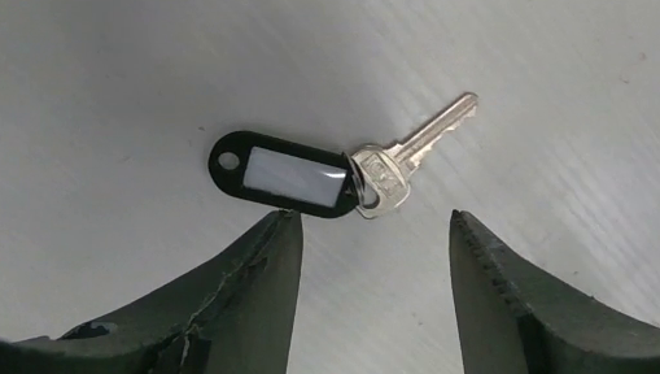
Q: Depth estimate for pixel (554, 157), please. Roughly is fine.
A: About 0.19 metres.
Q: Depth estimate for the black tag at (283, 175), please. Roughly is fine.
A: About 0.18 metres.
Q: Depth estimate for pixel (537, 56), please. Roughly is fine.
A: About 0.17 metres.
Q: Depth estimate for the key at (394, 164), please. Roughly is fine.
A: About 0.18 metres.
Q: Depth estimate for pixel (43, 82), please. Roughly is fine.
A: About 0.16 metres.
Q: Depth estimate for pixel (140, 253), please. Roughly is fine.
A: About 0.19 metres.
